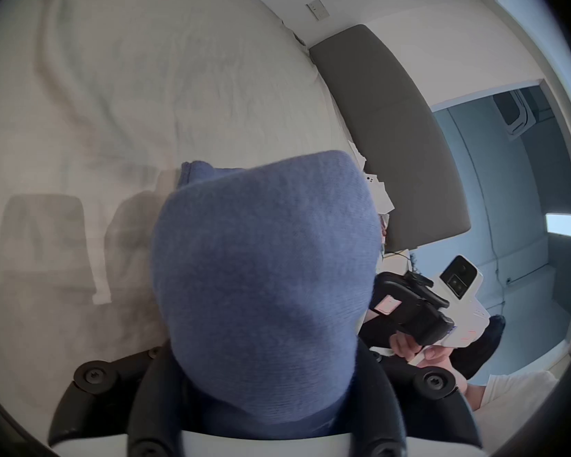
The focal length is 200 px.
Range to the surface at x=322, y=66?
About 101 cm.
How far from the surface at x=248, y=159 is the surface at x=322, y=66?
About 136 cm.
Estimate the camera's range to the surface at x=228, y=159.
About 14 cm.
